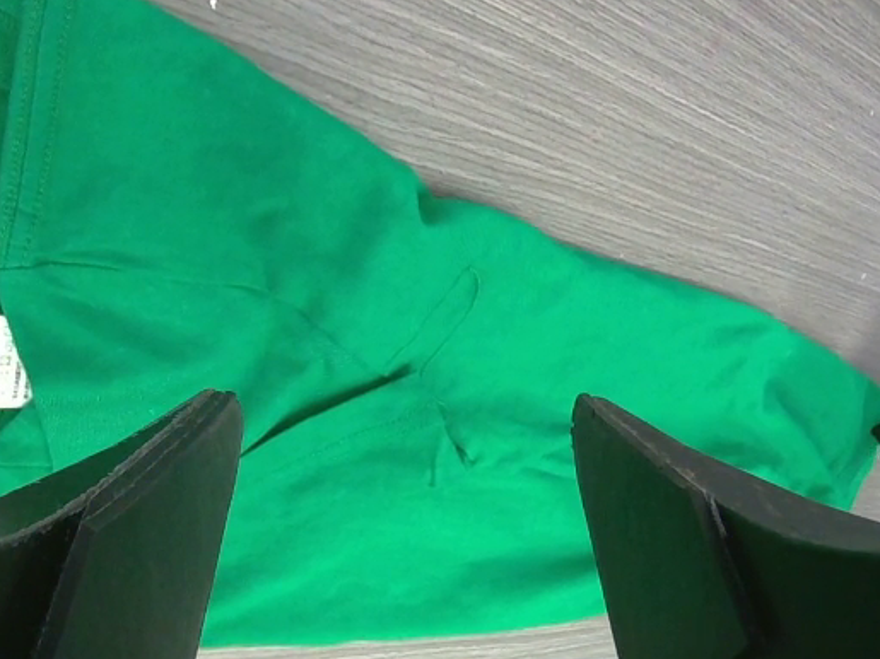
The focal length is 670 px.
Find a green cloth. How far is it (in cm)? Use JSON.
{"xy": [188, 233], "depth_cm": 22.3}
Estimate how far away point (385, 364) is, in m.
0.265
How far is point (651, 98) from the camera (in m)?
0.317
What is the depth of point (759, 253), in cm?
38.6
